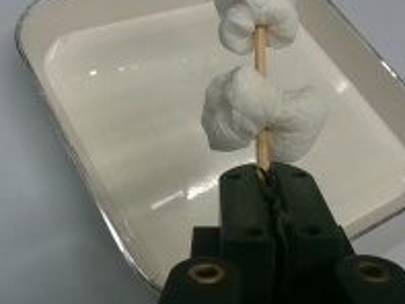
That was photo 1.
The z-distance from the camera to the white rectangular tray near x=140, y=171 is 177 millimeters.
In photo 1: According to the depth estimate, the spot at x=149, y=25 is 222 millimeters from the camera.
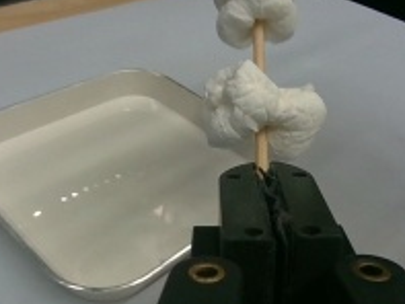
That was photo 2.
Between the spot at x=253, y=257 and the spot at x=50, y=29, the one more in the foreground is the spot at x=253, y=257.
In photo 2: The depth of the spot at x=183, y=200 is 251 millimeters.
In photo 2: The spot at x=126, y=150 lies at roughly 282 millimeters from the camera.
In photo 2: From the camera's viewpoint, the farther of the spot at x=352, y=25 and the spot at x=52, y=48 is the spot at x=352, y=25.
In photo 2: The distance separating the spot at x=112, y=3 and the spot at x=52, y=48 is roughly 162 millimeters.
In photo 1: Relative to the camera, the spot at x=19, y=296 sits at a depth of 144 millimeters.
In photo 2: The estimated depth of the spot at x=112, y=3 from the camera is 519 millimeters.
